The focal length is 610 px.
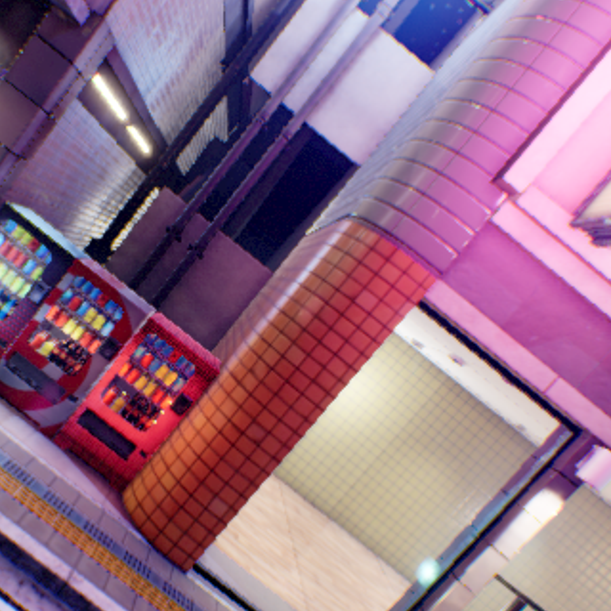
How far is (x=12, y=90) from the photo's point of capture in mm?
6485

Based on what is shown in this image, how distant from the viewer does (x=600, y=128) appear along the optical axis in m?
7.26

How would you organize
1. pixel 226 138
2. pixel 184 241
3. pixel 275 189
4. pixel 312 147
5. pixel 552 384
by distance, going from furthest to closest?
pixel 226 138, pixel 275 189, pixel 312 147, pixel 184 241, pixel 552 384

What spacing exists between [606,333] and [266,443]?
394cm

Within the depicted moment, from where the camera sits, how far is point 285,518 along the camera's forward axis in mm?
12068

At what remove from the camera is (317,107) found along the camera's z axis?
1184 centimetres

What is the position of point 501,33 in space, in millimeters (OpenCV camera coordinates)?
(2111, -3047, 7680)

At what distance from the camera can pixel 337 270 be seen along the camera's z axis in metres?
7.22

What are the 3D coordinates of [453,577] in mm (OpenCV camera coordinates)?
(1695, 3256, 7487)

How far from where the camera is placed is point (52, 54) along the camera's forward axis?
257 inches

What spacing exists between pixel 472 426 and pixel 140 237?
29.4 feet

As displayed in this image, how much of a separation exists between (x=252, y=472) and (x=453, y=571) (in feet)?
8.97

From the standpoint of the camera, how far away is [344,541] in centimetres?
1394

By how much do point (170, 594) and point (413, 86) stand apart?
9724 mm

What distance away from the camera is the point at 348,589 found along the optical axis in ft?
36.4

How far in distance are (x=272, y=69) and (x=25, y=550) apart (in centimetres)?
949

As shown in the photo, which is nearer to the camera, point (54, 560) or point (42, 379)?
point (54, 560)

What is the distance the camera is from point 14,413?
284 inches

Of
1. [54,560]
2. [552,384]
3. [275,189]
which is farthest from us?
[275,189]

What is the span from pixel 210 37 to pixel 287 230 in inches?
272

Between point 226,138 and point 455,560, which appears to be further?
point 226,138

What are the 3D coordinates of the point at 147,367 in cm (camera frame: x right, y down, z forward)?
(-209, 82, 773)

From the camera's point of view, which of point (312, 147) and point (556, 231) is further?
point (312, 147)
